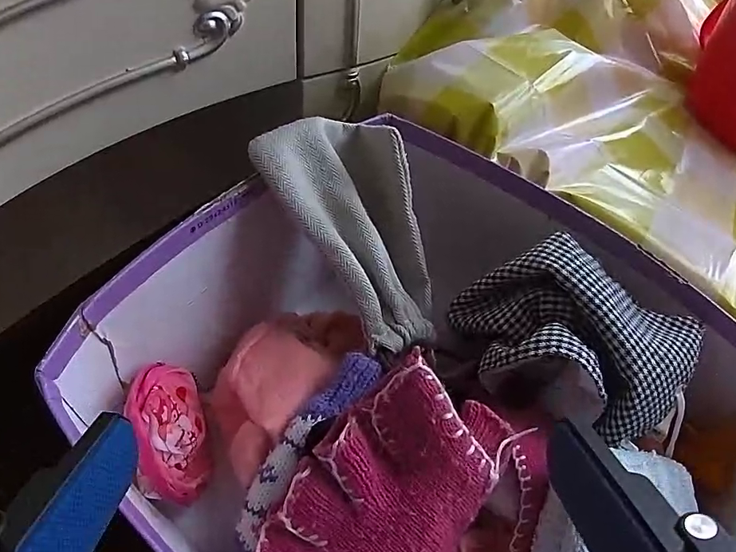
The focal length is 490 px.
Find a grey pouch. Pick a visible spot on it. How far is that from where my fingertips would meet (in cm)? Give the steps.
Where the fingertips would meet: at (339, 397), depth ≈ 13.1 cm
Grey pouch: at (343, 218), depth ≈ 24.6 cm
Forward = object depth − fingertip depth = 24.6 − 13.1 = 11.5 cm
Right of the fingertips ≈ 0.2 cm
Down from the fingertips ≈ -6.1 cm
Distance = √(forward² + right² + down²) = √(11.5² + 0.2² + (-6.1)²) = 13.0 cm
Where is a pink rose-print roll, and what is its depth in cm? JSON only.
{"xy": [169, 433], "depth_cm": 21.4}
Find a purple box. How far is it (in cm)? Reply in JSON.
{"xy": [88, 329], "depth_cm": 19.1}
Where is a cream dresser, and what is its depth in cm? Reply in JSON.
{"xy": [32, 42], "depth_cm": 19.8}
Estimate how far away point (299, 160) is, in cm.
24.1
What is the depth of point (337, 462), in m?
0.17
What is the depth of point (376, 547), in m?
0.16
